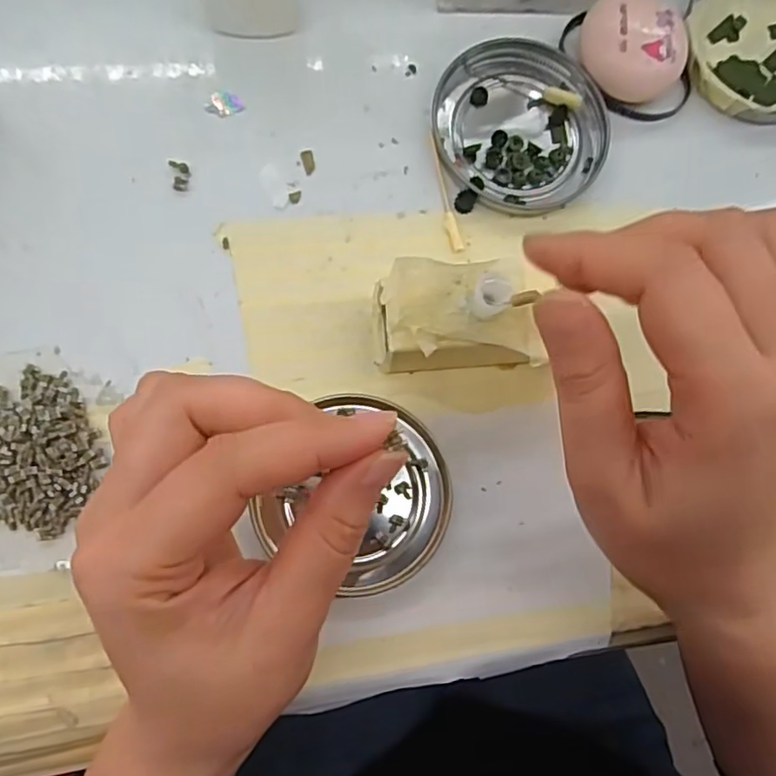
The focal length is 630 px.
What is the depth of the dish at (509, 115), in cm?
28.6
